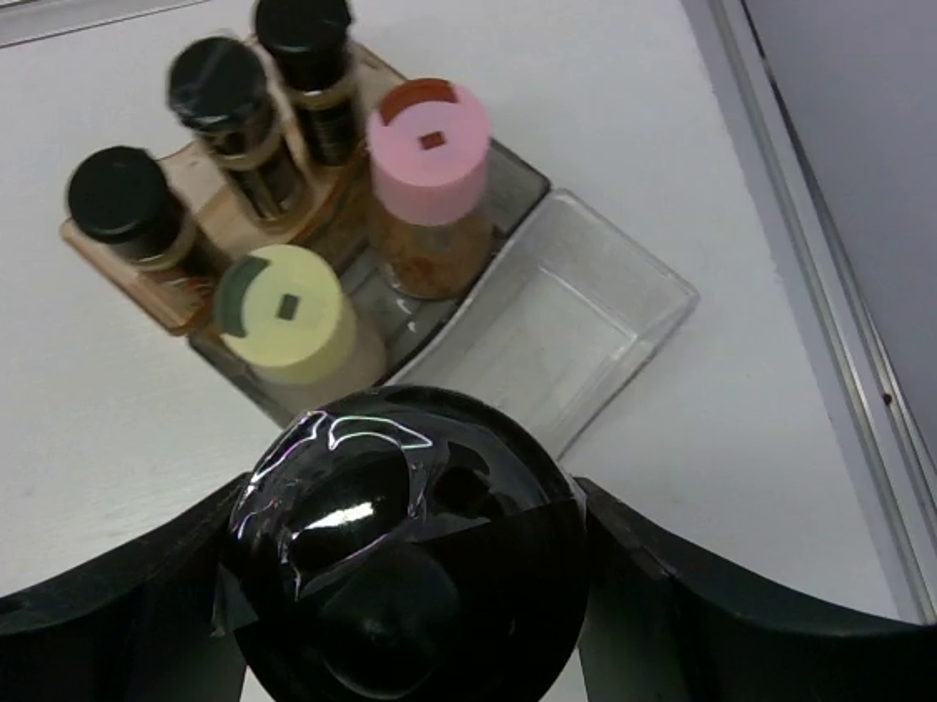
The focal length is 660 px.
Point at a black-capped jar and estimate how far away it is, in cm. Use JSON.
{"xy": [385, 566], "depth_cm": 10.5}
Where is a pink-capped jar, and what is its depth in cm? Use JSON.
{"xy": [426, 137], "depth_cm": 24.5}
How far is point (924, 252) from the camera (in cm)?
32.7
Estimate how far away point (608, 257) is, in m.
0.311
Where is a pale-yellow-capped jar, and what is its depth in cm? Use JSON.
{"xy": [285, 308], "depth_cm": 23.6}
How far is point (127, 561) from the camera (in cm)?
9.3
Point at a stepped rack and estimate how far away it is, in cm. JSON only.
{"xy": [586, 325], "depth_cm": 34.1}
